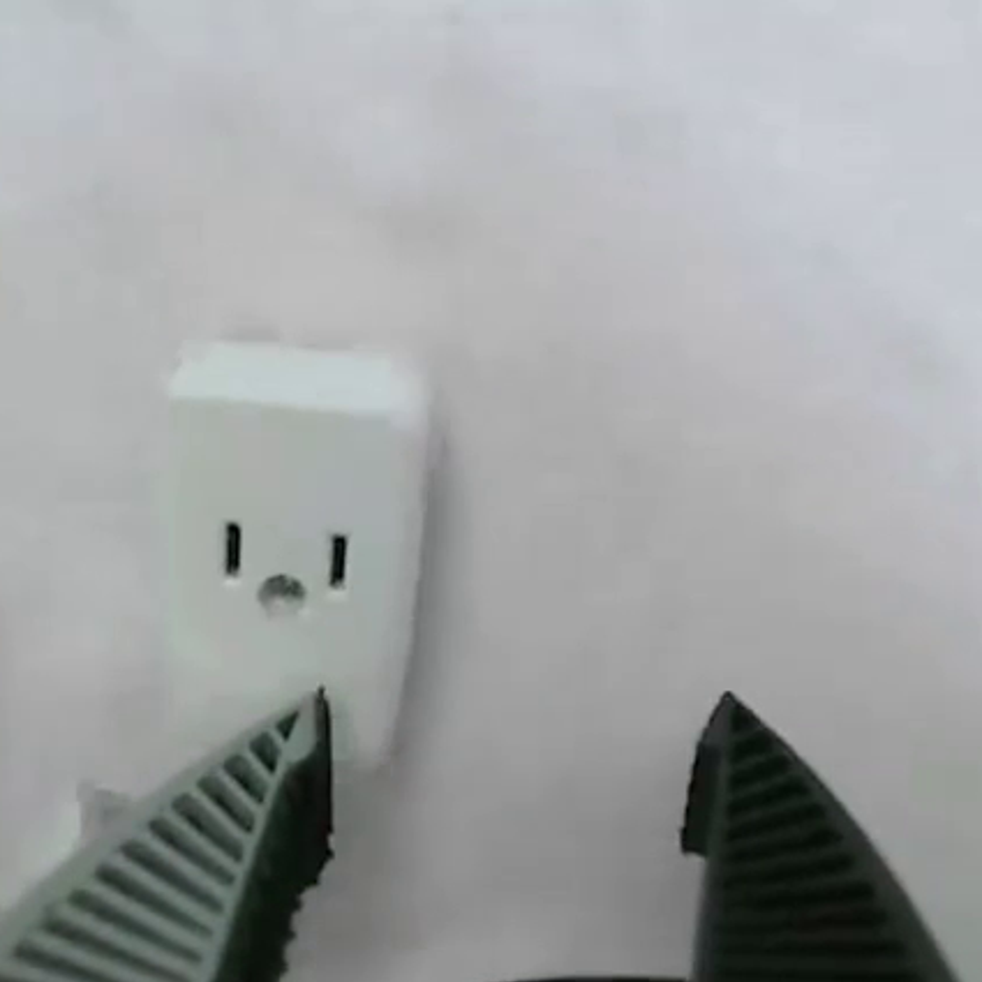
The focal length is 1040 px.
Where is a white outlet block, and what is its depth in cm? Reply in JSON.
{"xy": [294, 555], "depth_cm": 12.5}
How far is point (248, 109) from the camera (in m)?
0.124
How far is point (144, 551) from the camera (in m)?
0.144
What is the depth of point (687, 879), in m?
0.157
